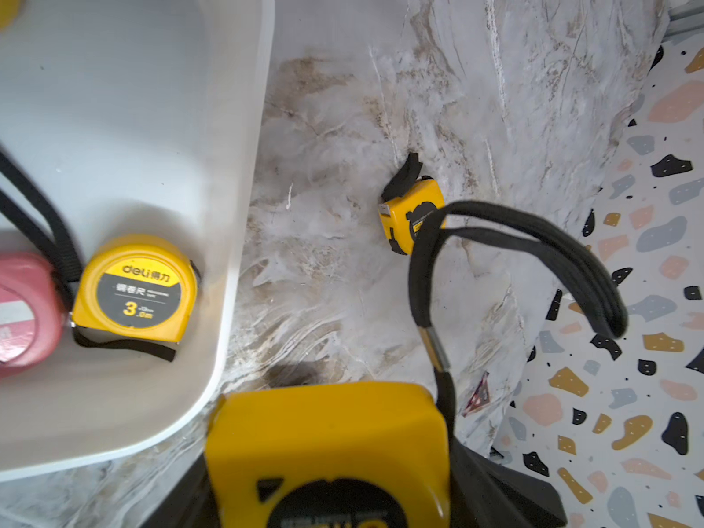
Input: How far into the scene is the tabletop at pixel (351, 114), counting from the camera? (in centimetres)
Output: 23.1 centimetres
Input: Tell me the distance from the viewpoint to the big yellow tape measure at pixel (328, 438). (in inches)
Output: 2.6 inches
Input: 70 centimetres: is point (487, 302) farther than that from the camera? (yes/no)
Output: no
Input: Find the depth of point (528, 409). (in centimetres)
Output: 56.1 centimetres
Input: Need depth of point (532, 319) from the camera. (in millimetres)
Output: 482 millimetres
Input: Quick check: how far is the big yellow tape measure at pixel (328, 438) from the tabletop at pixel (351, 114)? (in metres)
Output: 0.219 metres
